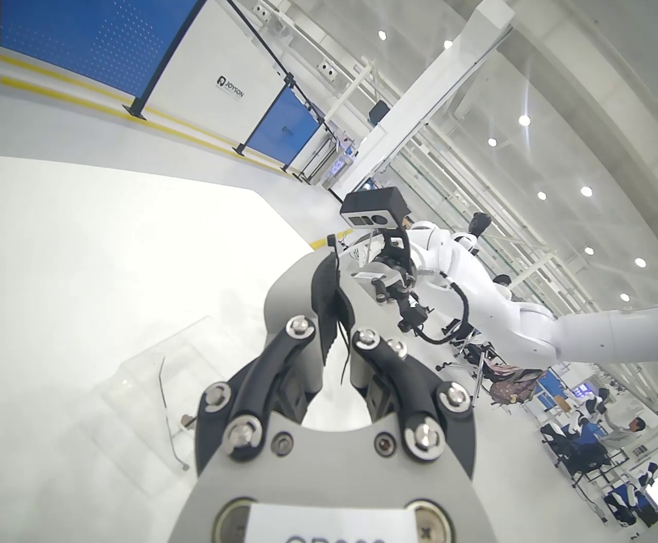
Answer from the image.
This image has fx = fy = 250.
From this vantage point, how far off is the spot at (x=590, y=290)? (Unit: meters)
4.36
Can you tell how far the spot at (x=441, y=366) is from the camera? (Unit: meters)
2.85
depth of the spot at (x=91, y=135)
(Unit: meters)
1.30
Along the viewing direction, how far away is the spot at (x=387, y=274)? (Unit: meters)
0.29
